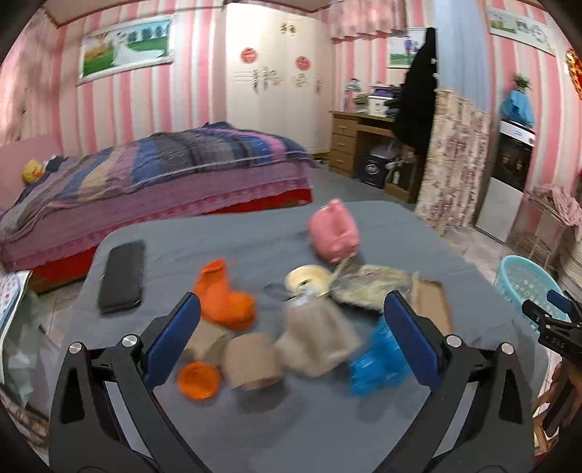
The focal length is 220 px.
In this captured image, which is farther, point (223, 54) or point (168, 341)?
point (223, 54)

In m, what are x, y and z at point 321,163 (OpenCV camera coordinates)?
(0.406, -0.902, 2.895)

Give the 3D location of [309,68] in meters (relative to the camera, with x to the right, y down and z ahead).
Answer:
(0.239, -2.151, 2.399)

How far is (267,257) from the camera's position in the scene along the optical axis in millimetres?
359

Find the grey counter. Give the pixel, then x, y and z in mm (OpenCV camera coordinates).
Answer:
[254,236], at (-65, 9, 405)

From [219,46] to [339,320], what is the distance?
10.108 feet

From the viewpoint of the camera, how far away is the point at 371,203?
1.768 ft

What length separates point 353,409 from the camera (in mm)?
159

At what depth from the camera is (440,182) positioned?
1.00 meters

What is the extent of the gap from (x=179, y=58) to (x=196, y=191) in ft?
7.82

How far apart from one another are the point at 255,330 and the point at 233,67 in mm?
2629

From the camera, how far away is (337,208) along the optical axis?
1.033ft

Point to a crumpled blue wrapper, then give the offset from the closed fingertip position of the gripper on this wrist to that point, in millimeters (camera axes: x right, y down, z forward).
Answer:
[376,364], offset (77, 83, 34)

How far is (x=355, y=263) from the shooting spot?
339mm

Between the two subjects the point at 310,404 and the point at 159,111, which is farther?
the point at 159,111

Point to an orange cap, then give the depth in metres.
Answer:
(199, 380), 0.176 metres

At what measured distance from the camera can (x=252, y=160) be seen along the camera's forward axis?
113.2cm

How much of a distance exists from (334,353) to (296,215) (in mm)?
320

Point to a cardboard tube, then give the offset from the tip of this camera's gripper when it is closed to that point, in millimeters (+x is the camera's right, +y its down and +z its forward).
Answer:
(251, 360), offset (-37, 87, 55)

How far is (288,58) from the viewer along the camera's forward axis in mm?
2189

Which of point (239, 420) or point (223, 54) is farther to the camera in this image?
point (223, 54)

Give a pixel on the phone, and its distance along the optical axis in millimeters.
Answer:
(122, 278), 272 millimeters
